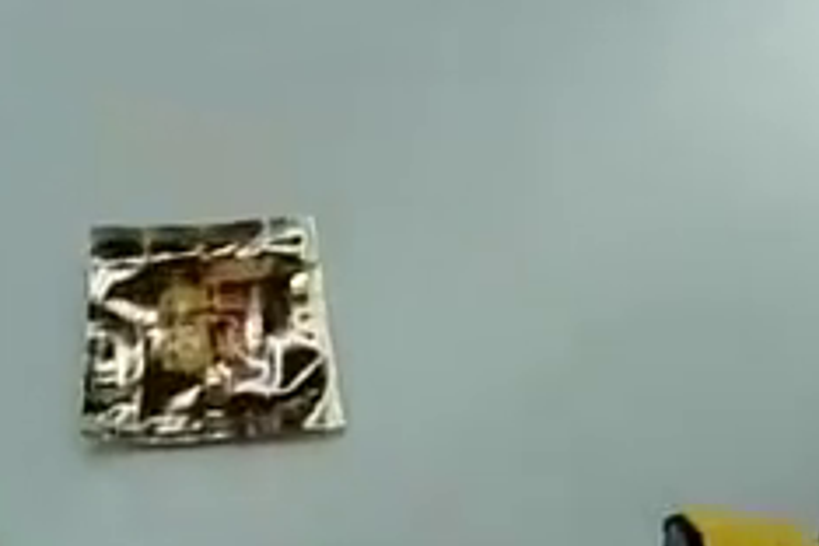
Estimate the distance between the camera and the small gold packet. (Unit: mm)

192

Before I pick it up, is the small gold packet wider than 87 millimeters?

No

